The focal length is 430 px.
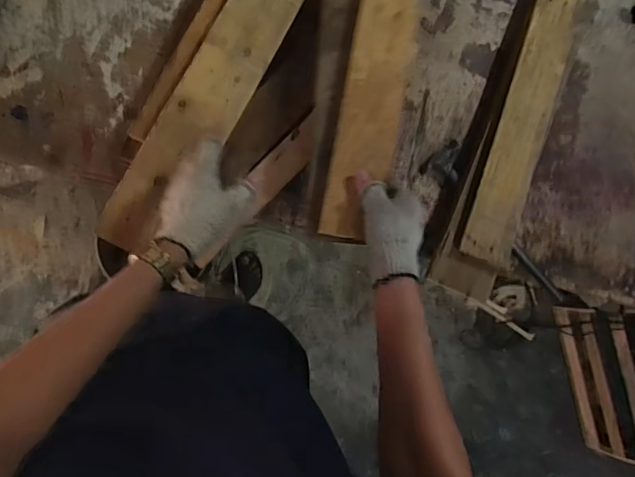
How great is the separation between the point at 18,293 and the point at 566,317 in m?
1.660

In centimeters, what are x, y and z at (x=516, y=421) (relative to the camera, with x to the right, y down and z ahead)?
(60.2, 55.4, 141.7)

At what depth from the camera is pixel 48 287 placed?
124.6 centimetres

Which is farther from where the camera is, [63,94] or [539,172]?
[539,172]

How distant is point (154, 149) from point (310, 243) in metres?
0.819

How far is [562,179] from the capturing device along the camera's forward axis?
0.721 m

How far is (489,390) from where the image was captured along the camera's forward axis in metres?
1.421

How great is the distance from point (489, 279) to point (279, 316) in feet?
2.708

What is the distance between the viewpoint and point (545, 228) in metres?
0.713

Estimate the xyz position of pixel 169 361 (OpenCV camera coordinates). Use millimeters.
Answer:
(-147, 119, 423)

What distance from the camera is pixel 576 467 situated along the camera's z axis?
1.467m

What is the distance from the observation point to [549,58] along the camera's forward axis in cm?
68.1

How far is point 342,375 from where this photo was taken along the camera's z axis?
4.468ft

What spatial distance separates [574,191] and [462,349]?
2.736 feet

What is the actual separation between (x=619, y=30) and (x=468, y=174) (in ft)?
1.297

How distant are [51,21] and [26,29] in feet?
0.122

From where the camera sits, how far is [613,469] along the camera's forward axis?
1463 mm

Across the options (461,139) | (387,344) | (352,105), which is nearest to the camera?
(387,344)

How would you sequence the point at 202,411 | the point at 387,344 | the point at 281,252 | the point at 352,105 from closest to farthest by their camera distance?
the point at 202,411, the point at 387,344, the point at 352,105, the point at 281,252

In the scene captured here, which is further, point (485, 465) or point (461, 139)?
point (485, 465)

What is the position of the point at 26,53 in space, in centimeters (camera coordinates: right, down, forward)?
(-42.8, -27.1, 57.9)

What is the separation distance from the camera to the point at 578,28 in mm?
705

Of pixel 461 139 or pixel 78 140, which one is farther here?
pixel 461 139
